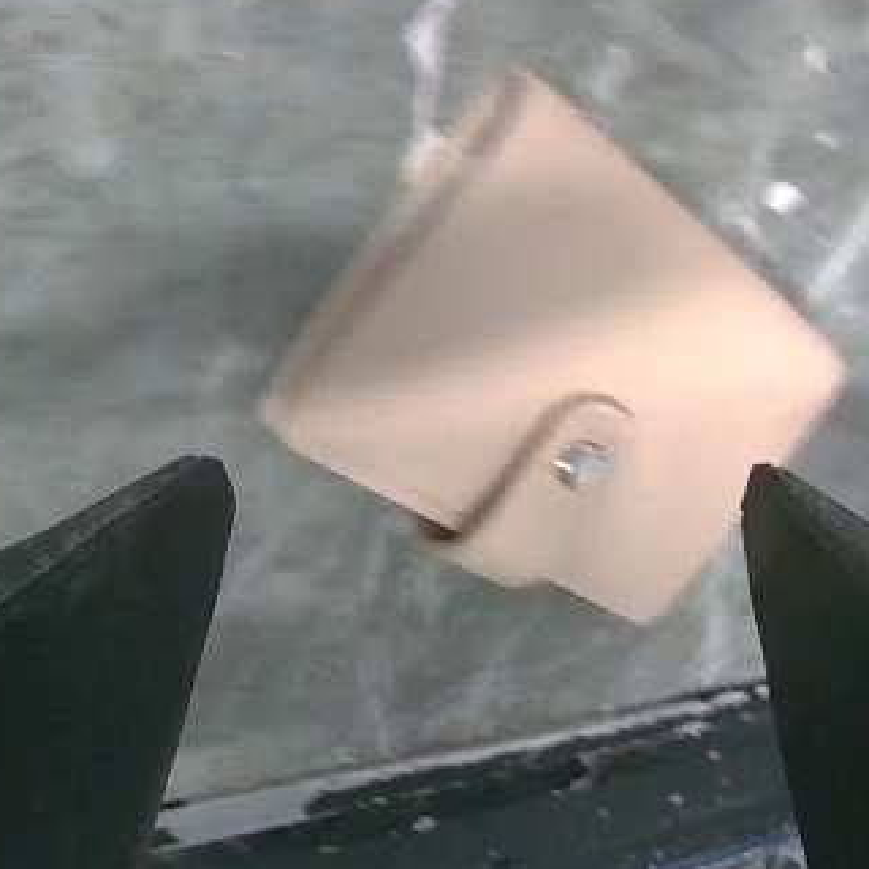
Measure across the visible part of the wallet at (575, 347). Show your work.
True span ≈ 8.2 cm
Endpoints: (427, 541), (682, 210)
Span in pixels = √((682 - 427)² + (541 - 210)²) = 418 px
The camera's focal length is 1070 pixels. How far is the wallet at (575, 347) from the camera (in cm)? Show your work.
Distance from the camera = focal length · true span / span in pixels = 1070 · 8.2 / 418 = 21.0 cm
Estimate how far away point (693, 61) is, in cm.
20.4
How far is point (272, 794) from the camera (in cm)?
22.9
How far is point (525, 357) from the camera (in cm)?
19.5
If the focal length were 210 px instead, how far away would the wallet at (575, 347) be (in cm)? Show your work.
Distance from the camera = focal length · true span / span in pixels = 210 · 8.2 / 418 = 4.1 cm
